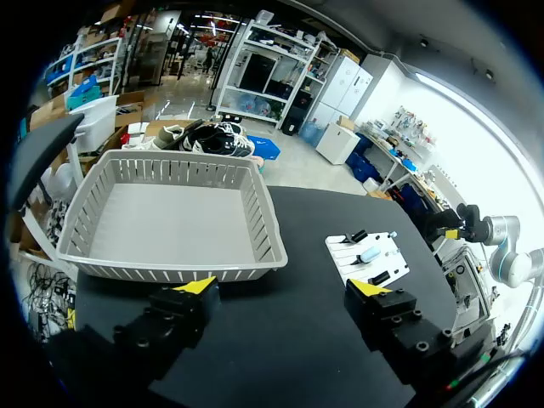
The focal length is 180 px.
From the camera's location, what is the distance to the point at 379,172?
10.233 ft

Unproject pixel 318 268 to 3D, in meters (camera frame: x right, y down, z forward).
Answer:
(0.067, 0.108, 0.342)

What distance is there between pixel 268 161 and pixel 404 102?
3231 mm

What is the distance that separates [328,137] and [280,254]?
293.1 cm

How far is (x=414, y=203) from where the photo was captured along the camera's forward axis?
6.850ft

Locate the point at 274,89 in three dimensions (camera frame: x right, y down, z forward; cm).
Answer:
(-18.0, -215.5, 256.4)

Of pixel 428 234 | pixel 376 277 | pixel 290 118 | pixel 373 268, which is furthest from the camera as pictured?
pixel 290 118

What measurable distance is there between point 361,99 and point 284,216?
3.769 metres

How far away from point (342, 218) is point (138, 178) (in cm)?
53.0

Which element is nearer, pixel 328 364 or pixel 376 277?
pixel 328 364

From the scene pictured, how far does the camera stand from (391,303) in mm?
64

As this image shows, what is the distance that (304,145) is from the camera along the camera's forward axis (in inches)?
116.54

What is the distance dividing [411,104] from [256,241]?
409.0 centimetres

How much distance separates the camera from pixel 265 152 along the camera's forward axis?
1.400 m

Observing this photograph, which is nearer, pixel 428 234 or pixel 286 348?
pixel 286 348

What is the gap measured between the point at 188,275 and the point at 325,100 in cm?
345.3

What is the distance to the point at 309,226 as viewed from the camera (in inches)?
16.43

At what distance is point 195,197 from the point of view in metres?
0.336

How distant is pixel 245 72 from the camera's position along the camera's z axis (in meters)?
2.078

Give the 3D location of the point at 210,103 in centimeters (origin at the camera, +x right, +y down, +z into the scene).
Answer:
(-137.2, -205.3, 265.5)

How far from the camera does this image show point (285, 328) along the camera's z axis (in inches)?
9.28

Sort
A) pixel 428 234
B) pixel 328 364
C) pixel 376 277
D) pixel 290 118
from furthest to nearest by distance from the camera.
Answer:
pixel 290 118
pixel 428 234
pixel 376 277
pixel 328 364

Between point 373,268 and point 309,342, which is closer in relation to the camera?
point 309,342
